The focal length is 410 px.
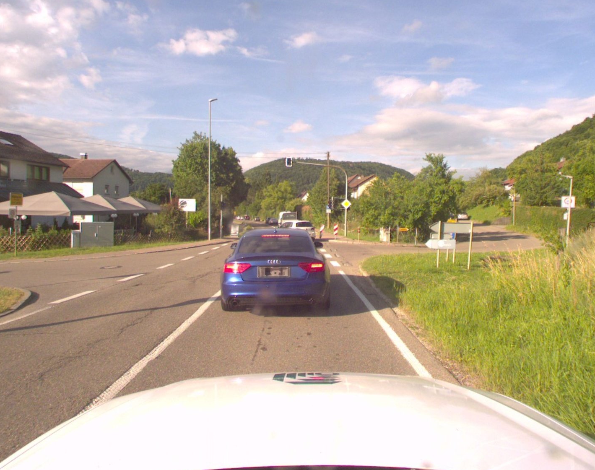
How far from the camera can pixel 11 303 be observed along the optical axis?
8040 mm

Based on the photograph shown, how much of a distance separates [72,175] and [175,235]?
28636 mm

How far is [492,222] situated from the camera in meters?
55.8

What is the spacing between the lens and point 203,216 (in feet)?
135

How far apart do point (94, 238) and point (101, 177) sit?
30851mm

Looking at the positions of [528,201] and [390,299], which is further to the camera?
[528,201]

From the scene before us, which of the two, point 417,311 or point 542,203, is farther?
point 542,203

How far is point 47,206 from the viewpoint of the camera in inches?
1015

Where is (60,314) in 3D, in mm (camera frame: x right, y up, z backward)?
(-4063, -1343, -7083)

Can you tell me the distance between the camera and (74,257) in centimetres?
2064

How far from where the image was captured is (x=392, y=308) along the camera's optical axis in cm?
704

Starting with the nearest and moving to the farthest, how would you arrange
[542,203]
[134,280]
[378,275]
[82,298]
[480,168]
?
[82,298]
[378,275]
[134,280]
[542,203]
[480,168]

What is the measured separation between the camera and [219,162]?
231 ft

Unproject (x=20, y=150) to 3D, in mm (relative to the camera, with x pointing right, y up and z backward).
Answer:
(-26087, 7913, -38323)

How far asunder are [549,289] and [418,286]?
283 cm

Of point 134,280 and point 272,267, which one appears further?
point 134,280

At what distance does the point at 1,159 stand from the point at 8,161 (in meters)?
0.77

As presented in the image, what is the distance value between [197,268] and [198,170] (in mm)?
59372

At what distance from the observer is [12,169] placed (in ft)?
117

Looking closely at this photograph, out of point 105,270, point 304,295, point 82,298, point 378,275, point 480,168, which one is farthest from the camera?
point 480,168

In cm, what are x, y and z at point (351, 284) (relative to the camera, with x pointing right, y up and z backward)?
(127, -114, -953)

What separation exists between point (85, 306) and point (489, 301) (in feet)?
23.4

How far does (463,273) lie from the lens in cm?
1217
